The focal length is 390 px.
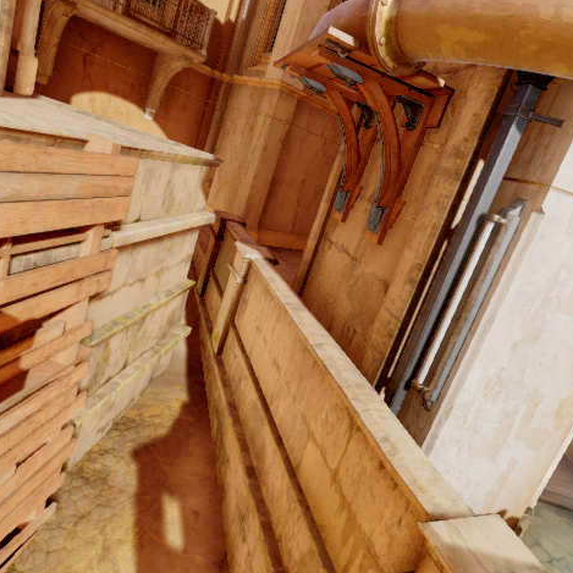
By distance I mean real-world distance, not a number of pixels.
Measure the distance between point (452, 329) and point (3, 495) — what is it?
13.4ft

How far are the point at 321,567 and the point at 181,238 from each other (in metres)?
4.48

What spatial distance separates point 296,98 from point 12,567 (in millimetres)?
10653

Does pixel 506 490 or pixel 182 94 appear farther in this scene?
pixel 182 94

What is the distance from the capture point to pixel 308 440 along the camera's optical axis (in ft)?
12.2

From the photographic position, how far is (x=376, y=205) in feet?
13.0

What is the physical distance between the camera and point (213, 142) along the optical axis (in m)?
12.7

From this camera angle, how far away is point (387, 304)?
351 cm

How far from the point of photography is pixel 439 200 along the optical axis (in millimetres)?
3093

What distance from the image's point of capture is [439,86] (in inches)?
126

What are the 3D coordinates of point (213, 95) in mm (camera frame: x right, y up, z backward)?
(-2342, 6190, -12370)

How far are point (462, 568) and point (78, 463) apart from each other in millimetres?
4961

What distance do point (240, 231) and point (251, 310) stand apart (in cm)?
225

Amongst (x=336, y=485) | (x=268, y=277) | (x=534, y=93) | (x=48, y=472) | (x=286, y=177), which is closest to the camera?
(x=534, y=93)

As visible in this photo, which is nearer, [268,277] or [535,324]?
[535,324]

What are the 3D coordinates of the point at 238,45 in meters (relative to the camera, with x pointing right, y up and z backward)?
(-1.46, 7.51, -11.76)

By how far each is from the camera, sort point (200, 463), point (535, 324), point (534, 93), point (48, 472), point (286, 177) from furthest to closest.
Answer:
point (286, 177), point (200, 463), point (48, 472), point (535, 324), point (534, 93)

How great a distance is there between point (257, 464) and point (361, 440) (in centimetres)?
202

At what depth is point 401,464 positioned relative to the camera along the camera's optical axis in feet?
8.45

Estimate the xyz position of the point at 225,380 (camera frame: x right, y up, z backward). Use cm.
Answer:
(-90, -139, -607)

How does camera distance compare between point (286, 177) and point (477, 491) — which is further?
point (286, 177)

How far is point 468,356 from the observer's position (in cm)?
302

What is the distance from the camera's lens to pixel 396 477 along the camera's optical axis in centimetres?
256
